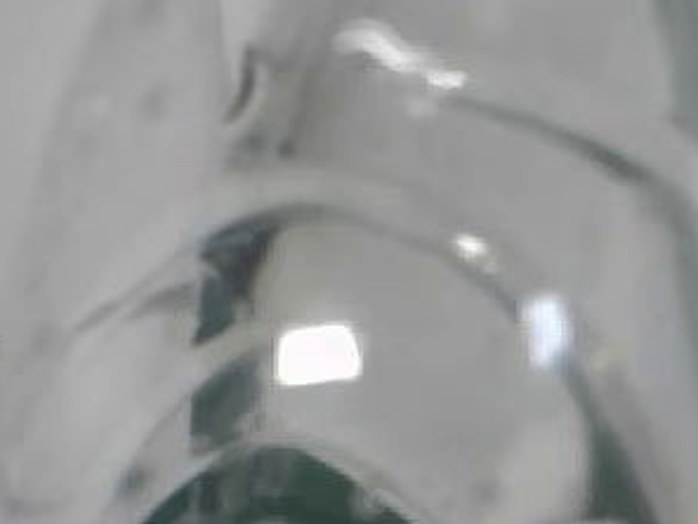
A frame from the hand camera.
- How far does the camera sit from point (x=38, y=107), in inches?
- 14.2 inches.
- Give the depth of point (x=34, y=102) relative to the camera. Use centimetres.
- 36.0 centimetres.
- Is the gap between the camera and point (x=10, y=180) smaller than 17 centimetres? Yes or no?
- No.
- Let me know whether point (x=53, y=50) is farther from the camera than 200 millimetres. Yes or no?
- Yes.
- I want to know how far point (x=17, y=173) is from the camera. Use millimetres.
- 358 millimetres.
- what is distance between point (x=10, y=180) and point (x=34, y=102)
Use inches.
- 1.0 inches.
